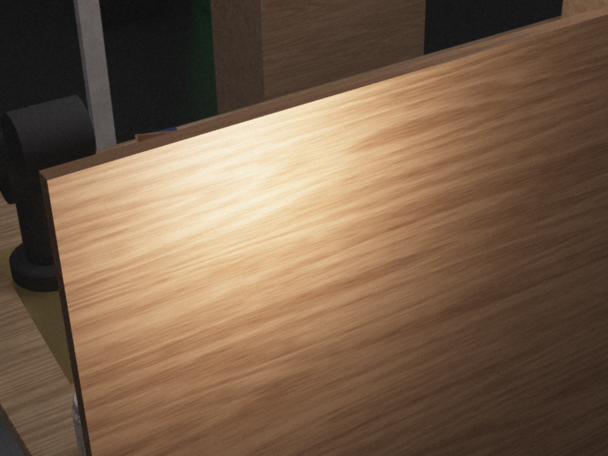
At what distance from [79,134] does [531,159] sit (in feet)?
2.147

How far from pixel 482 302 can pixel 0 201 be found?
1.039 m

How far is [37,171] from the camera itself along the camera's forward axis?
1.606 metres

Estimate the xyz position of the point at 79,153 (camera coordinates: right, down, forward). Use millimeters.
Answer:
(-320, -106, 1619)

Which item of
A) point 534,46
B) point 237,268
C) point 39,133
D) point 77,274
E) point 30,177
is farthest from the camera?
point 30,177

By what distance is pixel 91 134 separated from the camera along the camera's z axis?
5.290ft

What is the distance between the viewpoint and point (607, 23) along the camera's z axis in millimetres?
1265

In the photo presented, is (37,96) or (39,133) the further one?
(37,96)

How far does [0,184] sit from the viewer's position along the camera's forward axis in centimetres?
176.1

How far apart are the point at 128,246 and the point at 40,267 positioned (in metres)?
0.808

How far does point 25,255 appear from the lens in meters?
1.834

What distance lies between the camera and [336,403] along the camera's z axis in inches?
51.57

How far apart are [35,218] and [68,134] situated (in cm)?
22.7

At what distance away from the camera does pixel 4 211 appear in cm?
203.0

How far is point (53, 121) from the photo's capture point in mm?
1589

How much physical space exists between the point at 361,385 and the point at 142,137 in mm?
938

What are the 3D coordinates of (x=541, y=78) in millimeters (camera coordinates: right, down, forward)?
(261, -164, 1247)

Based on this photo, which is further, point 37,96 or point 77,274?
point 37,96

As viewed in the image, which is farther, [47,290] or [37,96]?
[37,96]

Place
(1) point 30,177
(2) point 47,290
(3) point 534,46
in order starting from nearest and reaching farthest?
(3) point 534,46, (1) point 30,177, (2) point 47,290

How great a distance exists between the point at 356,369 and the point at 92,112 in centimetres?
204.9

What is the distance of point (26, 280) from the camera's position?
1807mm

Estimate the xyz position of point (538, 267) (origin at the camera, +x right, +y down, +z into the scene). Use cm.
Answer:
(28.9, 4.8, 139.9)
